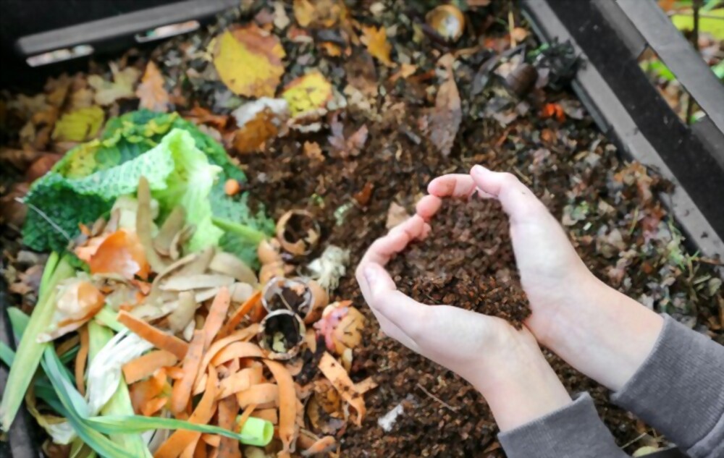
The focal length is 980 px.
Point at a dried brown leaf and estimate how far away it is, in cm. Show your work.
Pixel: (446, 113)
Edges: (442, 154), (448, 54)
Size in pixels = sqrt((448 - 442)^2 + (154 - 54)^2) = 100 px
Physical size: about 11.0 cm
Depth = focal length * physical size / size in pixels = 980 * 11.0 / 100 = 107.8 cm
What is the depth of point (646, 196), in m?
1.019
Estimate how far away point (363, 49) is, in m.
1.144
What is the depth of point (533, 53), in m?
1.121
